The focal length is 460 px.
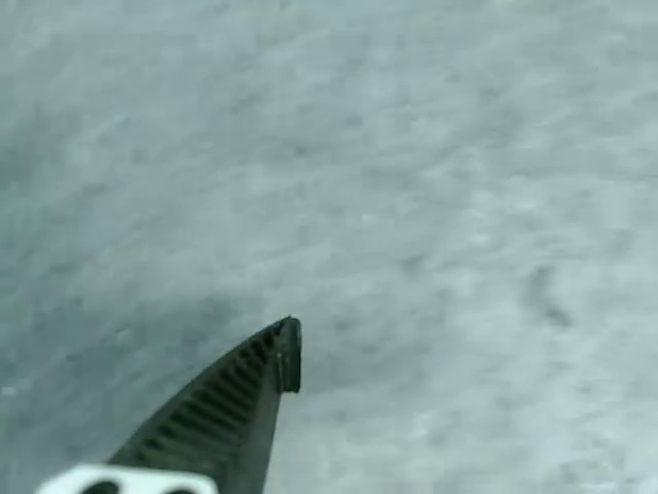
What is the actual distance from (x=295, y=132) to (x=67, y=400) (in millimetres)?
113

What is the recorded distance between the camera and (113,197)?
15.1 centimetres

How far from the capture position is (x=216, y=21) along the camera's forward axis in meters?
0.16

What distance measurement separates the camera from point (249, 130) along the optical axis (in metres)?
0.16

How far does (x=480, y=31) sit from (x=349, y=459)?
6.15 inches

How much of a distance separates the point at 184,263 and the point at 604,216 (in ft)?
0.49

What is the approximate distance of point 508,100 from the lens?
0.549 feet

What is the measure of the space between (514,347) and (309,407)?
7.4 centimetres

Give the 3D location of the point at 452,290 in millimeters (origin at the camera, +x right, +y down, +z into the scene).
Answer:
(39, 15, 161)

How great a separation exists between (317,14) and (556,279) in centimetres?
12.6

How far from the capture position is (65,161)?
0.493 ft

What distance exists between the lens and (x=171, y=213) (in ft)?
0.50

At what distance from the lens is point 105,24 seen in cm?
15.5

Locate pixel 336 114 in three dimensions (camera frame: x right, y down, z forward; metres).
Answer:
(-0.001, -0.046, 0.161)

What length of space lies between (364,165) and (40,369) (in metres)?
0.12

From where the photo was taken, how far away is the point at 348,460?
0.15 metres

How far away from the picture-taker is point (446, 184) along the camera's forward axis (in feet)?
0.54

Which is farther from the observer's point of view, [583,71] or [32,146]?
[583,71]

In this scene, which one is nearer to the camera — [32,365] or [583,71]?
[32,365]

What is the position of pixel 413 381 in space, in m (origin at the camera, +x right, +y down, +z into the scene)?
(0.025, 0.046, 0.158)
